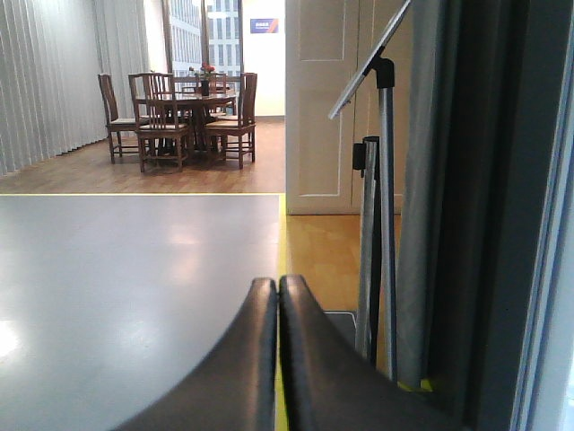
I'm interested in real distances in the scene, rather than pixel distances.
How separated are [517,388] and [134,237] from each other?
2.742 metres

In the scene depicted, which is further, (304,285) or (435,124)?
(435,124)

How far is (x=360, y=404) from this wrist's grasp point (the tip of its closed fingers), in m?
0.059

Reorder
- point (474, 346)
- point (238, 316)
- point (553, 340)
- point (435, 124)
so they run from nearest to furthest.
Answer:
point (238, 316) → point (553, 340) → point (474, 346) → point (435, 124)

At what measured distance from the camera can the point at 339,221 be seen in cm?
319.0

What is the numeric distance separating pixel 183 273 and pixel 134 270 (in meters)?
0.285

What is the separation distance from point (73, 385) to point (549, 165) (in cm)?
163.7

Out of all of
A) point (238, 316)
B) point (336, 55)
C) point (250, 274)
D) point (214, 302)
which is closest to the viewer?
point (238, 316)

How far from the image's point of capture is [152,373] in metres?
1.601

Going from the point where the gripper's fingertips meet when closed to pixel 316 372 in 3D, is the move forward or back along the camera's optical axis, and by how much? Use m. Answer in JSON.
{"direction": "back", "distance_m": 0.047}

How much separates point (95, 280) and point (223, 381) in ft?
8.156

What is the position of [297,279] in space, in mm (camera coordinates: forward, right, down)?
(111, 5, 21)

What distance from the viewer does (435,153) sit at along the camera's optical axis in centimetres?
124.2

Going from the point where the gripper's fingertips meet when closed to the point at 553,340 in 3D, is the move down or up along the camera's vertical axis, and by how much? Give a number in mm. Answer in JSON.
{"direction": "down", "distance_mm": 120}

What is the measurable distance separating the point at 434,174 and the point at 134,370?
1.246 m

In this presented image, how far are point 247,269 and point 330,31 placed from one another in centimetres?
175.2

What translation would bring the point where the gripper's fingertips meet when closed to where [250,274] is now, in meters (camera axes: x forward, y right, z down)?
(2.261, -0.140, 0.393)

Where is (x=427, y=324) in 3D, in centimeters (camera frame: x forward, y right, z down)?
(136.4, 46.0, 39.4)

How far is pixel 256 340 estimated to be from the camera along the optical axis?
0.275ft

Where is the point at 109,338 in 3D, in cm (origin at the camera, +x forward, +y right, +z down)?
(181.8, -68.0, 58.4)

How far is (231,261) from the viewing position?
2547 mm

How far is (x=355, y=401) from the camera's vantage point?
64 millimetres

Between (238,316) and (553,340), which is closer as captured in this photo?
(238,316)

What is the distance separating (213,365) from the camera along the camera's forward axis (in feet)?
0.254

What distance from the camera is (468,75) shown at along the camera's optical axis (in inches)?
41.91

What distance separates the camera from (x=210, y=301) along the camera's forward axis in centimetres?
210.0

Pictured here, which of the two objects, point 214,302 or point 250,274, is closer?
point 214,302
